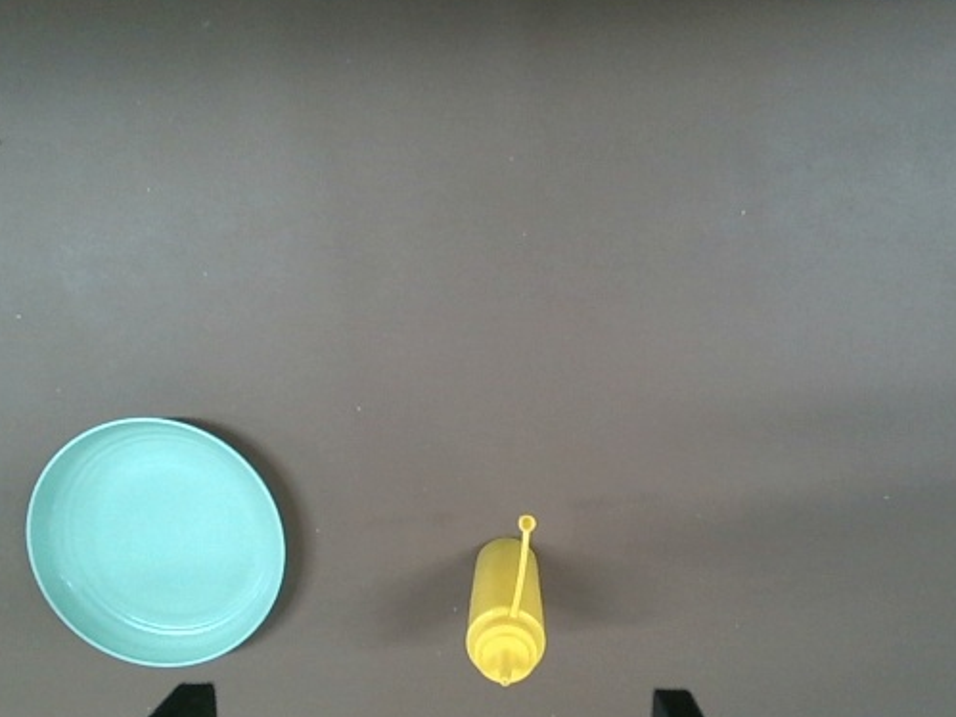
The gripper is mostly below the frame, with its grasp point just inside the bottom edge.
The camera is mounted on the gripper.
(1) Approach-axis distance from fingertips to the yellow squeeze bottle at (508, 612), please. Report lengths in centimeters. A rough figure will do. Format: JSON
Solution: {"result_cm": 26}
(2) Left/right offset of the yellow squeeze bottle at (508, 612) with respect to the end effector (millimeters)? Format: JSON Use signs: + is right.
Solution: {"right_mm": 24}
